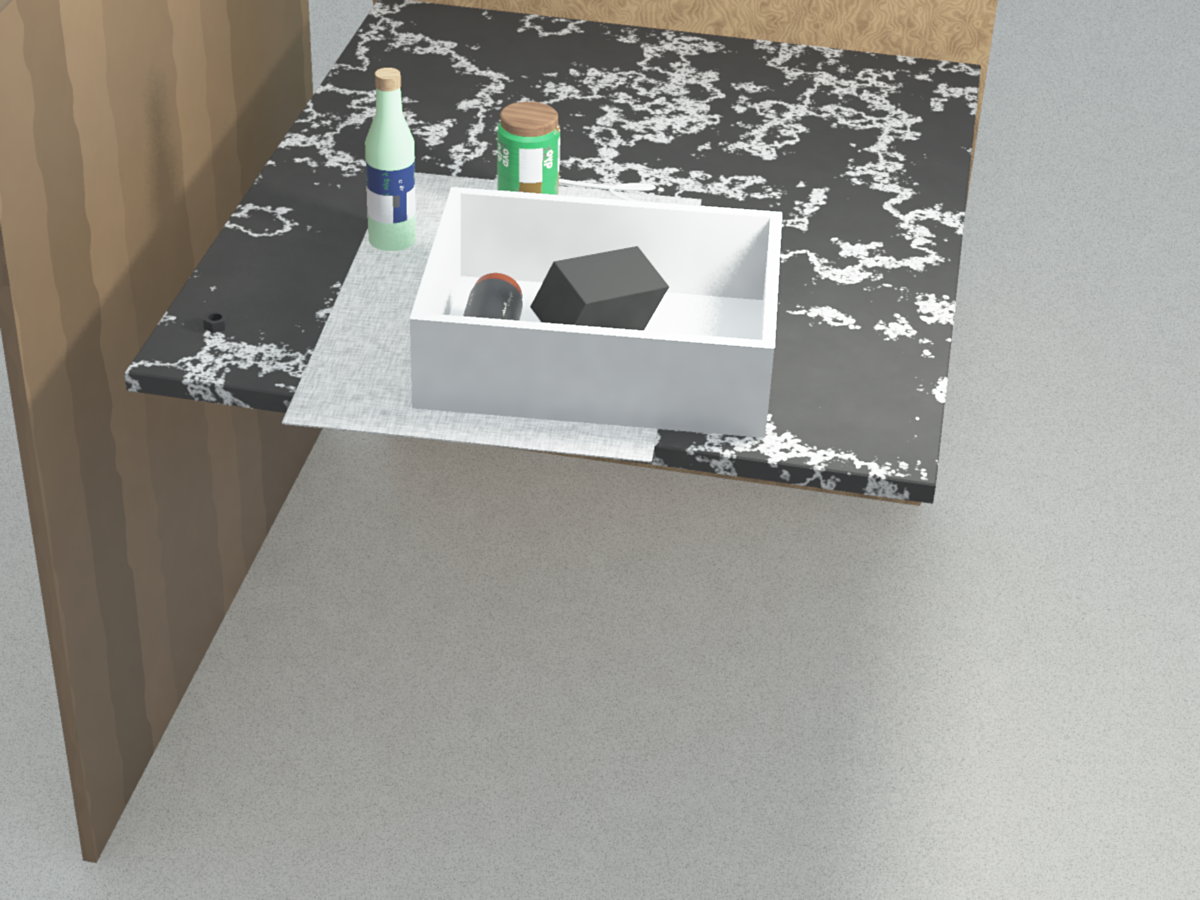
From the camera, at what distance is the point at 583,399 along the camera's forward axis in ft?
7.807

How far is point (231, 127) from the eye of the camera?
3.081 meters

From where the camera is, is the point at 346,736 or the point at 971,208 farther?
the point at 971,208

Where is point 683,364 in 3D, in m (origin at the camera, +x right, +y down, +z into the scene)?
(0.092, -0.094, 2.340)

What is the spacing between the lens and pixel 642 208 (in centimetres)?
255.9

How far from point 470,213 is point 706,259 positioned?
0.292 metres

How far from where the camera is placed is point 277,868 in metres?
2.950

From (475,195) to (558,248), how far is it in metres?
0.121

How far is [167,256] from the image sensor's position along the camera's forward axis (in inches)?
113.85

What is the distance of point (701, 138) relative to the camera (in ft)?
9.741

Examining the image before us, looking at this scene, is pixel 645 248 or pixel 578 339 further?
pixel 645 248

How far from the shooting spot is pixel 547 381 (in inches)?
93.31

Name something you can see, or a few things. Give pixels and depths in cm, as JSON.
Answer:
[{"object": "box", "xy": [601, 291], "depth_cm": 244.4}]

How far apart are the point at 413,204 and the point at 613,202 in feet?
0.895

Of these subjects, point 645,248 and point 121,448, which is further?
point 121,448

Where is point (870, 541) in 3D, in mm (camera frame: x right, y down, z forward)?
(456, 154, 3591)

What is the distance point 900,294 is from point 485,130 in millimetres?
669

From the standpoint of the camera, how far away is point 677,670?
3.311 meters
